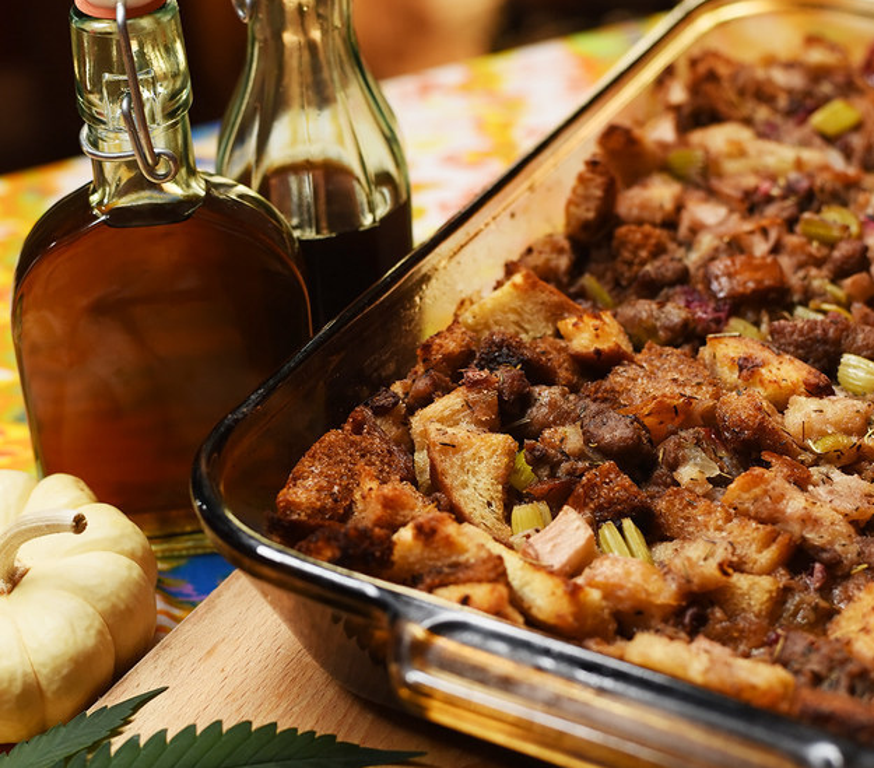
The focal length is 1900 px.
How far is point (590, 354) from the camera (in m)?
0.51
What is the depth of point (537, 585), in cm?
42.3
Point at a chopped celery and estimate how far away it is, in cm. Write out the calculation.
Location: (835, 118)
Edges: (810, 123), (860, 112)
Size in the image = sqrt((860 - 810)^2 + (123 - 112)^2) = 51 px
True size: about 1.8 cm
Depth = focal length * true size / size in the image = 1900 * 1.8 / 51 = 67.1 cm
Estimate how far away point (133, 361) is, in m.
0.51
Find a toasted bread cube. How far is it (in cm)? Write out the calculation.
Location: (713, 667)
Edges: (628, 642), (792, 691)
Size in the image = sqrt((792 - 628)^2 + (691 - 642)^2) = 171 px
True size: about 3.6 cm
Depth = focal length * true size / size in the image = 1900 * 3.6 / 171 = 40.0 cm
